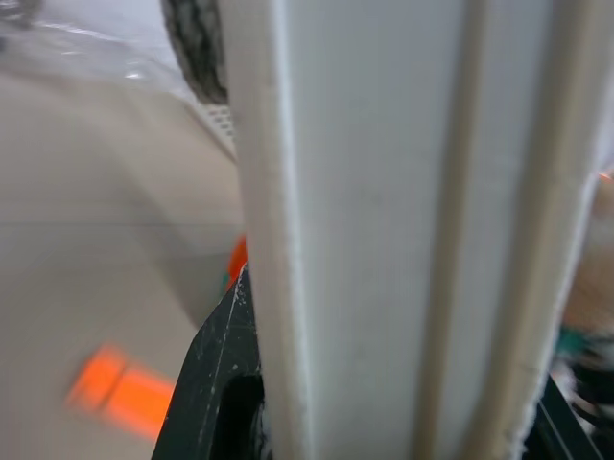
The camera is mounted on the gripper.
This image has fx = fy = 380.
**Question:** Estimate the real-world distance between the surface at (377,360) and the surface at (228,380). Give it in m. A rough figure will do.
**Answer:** 0.02 m

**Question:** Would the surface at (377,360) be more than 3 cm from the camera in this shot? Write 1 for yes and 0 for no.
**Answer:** 1

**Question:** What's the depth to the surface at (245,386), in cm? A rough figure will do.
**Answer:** 6 cm

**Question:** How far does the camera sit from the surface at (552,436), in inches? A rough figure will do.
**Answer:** 2 in

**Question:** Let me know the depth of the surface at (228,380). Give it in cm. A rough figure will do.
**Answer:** 6 cm

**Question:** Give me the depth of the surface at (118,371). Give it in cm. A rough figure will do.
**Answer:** 23 cm

